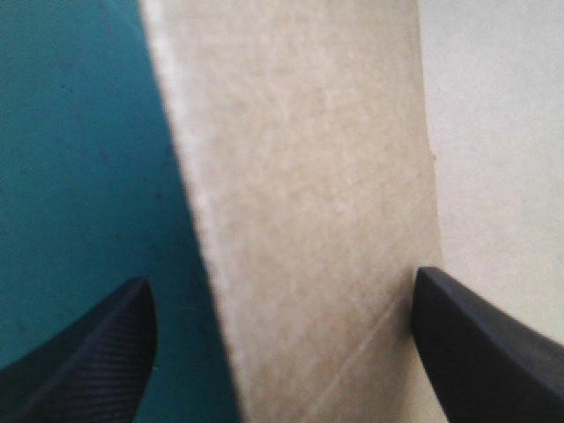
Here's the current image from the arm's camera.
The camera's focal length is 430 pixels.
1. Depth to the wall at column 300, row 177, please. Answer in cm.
8.0 cm
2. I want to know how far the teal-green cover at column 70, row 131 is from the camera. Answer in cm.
17.2 cm
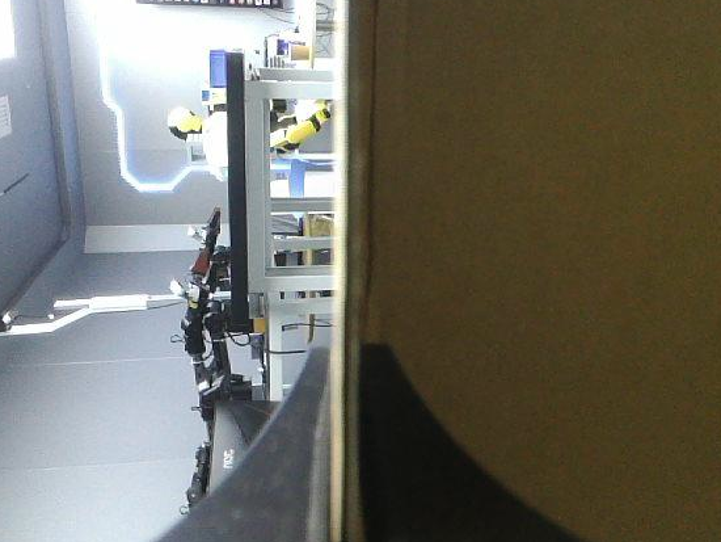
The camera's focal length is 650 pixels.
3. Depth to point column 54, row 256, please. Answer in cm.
392.6 cm
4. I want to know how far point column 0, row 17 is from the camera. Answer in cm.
326.4 cm
